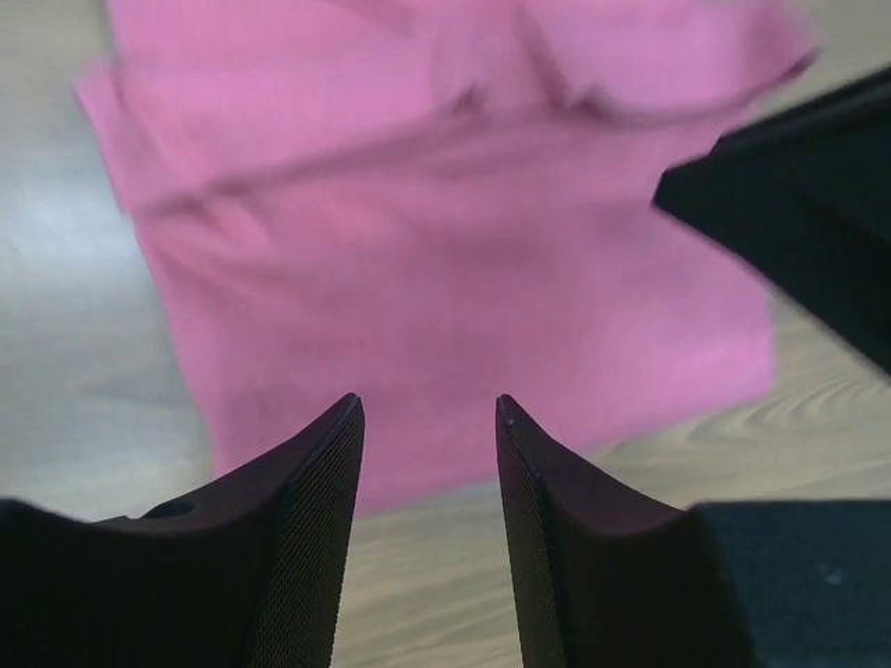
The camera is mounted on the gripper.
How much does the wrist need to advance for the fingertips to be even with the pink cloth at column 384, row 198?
about 3.8in
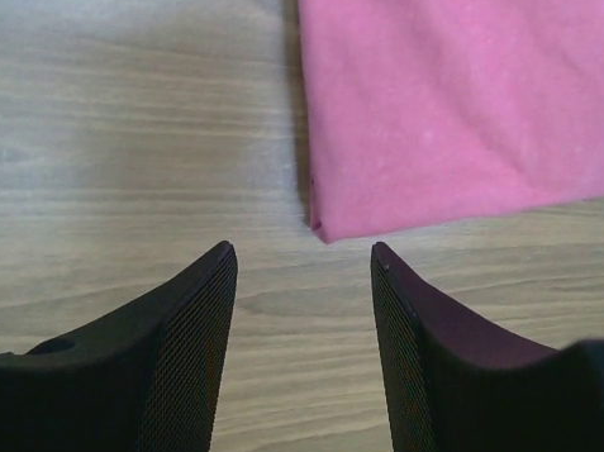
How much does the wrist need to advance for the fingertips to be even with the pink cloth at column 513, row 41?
about 4.8in
